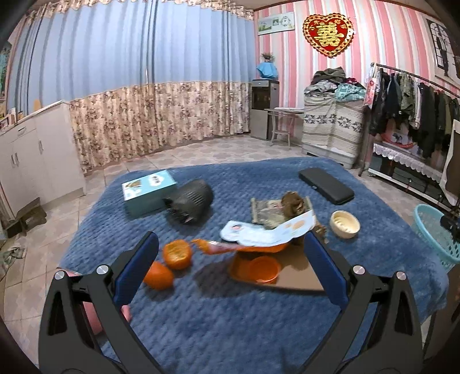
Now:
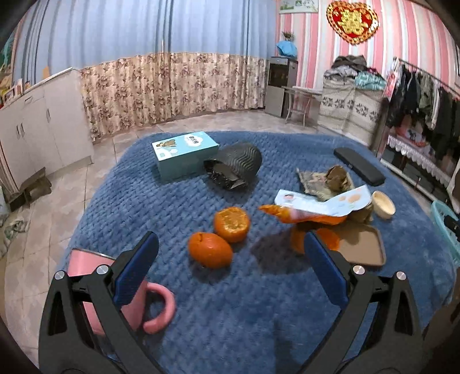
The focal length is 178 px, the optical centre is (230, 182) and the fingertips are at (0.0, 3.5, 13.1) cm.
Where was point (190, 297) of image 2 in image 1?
[142, 311]
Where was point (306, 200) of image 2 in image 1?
[254, 229]
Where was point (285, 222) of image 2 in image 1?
[211, 254]
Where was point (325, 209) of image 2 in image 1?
[270, 237]
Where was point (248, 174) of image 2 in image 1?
[197, 209]
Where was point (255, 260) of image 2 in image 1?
[196, 285]
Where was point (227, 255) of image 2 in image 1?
[167, 279]
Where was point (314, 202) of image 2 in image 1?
[261, 231]
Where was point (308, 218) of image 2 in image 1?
[233, 250]
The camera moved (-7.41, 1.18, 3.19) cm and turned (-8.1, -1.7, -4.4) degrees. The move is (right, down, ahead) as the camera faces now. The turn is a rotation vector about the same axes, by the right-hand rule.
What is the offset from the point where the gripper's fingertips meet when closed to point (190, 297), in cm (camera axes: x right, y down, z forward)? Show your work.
Same point in image 1: (142, 311)
Lens distortion: too large to triangulate
Depth ≈ 14.6 cm
Right of the camera ≈ -3.9 cm
Down from the camera ≈ 11.3 cm
Offset = (right, down, depth) - fingertips = (-3.9, 11.3, 14.6) - (0.0, 3.5, 13.1) = (-3.9, 7.8, 1.5) cm
Between the fingers? no
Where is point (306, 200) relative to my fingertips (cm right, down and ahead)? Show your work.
Same point in image 1: (254, 229)
Lens distortion: too large to triangulate
Depth ≈ 25.2 cm
Right of the camera ≈ 11.7 cm
Down from the camera ≈ 2.7 cm
Offset = (right, down, depth) - fingertips = (11.7, 2.7, 25.2) - (0.0, 3.5, 13.1) = (11.7, -0.8, 12.1) cm
Between the fingers? no
